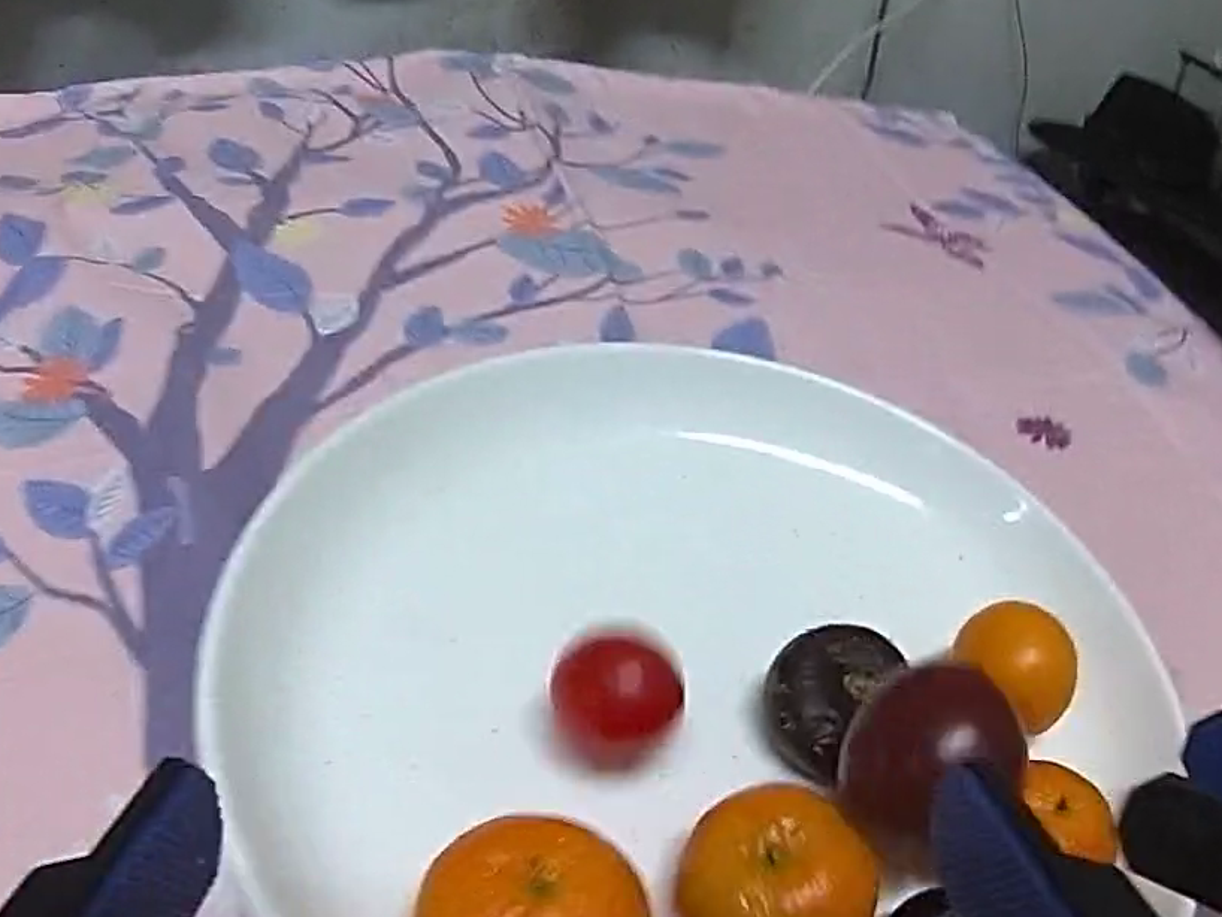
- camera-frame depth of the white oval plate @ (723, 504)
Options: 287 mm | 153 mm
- 287 mm
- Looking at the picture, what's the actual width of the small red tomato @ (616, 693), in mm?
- 28 mm
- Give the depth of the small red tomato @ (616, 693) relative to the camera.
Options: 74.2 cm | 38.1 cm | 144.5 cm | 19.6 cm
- 19.6 cm
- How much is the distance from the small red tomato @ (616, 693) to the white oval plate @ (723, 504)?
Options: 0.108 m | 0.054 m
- 0.108 m
